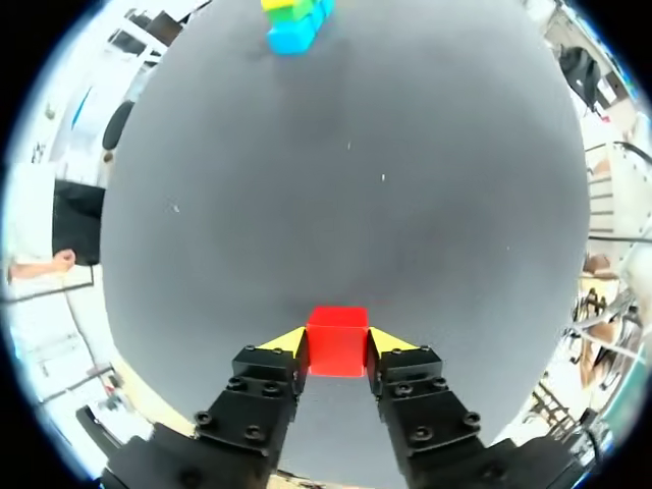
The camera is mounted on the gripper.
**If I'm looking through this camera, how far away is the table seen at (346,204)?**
14 centimeters

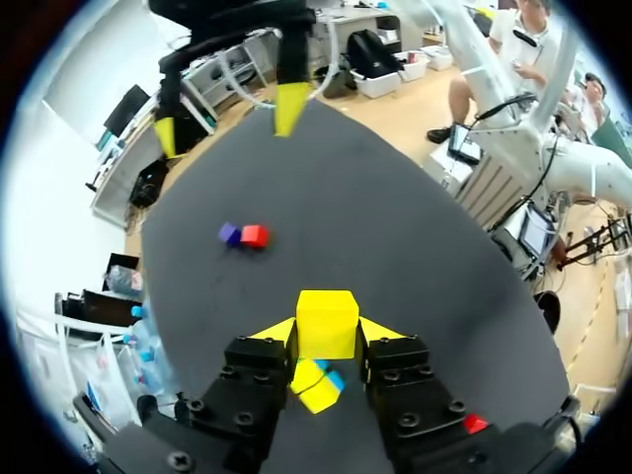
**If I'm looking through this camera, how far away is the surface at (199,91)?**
159 centimeters

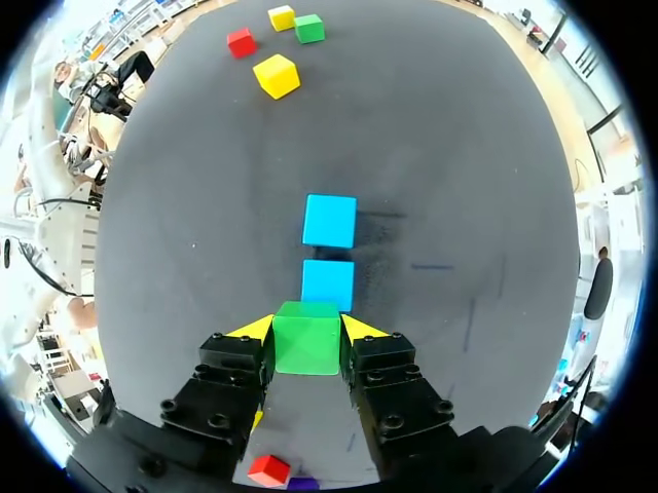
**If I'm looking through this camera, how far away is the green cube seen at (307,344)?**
9 centimeters

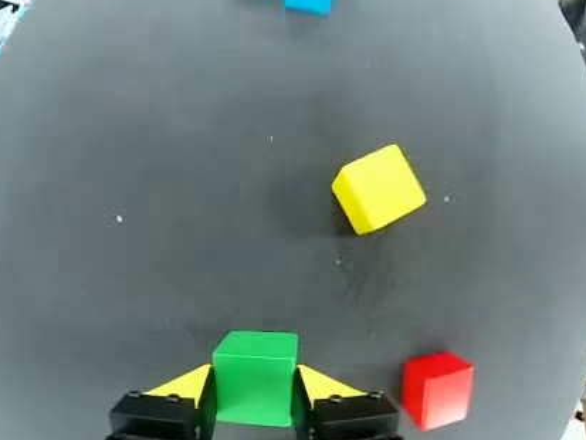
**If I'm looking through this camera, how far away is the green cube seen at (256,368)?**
10 centimeters

